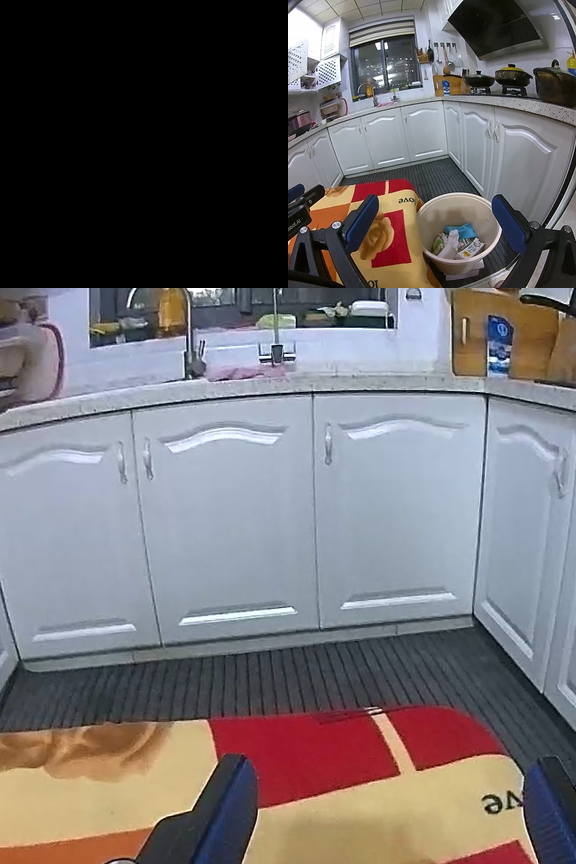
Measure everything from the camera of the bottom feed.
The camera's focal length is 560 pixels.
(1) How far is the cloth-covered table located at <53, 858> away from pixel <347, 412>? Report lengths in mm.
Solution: 1269
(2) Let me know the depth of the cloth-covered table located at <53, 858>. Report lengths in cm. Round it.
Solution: 31
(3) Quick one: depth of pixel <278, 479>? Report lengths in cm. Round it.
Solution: 144
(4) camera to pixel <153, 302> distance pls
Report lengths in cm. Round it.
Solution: 176
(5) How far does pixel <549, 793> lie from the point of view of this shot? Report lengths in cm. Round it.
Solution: 9
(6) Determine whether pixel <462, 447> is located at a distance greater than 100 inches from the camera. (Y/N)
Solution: N.
